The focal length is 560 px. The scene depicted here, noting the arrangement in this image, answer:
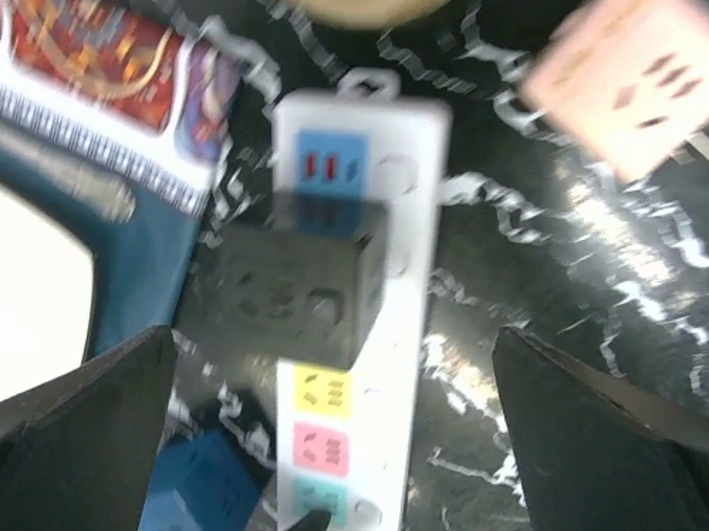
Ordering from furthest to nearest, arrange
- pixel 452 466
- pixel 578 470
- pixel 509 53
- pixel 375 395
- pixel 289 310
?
pixel 452 466
pixel 375 395
pixel 509 53
pixel 289 310
pixel 578 470

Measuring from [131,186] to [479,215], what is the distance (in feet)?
0.650

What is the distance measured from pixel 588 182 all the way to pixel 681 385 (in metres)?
0.121

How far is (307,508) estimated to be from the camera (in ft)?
1.142

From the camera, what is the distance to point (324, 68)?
274 millimetres

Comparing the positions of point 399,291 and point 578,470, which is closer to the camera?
point 578,470

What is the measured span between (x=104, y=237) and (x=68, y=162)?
1.93 inches

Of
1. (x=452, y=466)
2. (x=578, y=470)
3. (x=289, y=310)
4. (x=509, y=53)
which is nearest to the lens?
(x=578, y=470)

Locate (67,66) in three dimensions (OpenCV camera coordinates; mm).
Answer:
(-159, -110, 300)

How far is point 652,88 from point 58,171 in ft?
1.025

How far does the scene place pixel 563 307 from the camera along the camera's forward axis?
291 millimetres

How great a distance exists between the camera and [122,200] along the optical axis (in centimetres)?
32.5

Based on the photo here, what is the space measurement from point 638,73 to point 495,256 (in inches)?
4.63

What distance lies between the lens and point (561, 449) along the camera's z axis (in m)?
0.104

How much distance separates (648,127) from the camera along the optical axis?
199 millimetres

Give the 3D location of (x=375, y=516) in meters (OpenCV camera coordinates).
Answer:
(0.013, 0.152, 0.336)

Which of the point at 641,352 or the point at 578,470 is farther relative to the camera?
the point at 641,352

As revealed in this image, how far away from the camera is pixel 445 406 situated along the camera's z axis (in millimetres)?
331

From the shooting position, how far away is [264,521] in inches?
15.98

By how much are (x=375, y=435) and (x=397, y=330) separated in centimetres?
6.9

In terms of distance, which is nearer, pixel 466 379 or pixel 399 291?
pixel 399 291

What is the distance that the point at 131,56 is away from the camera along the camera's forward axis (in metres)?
0.283

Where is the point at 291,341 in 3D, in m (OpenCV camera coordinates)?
(-0.026, 0.031, 0.229)
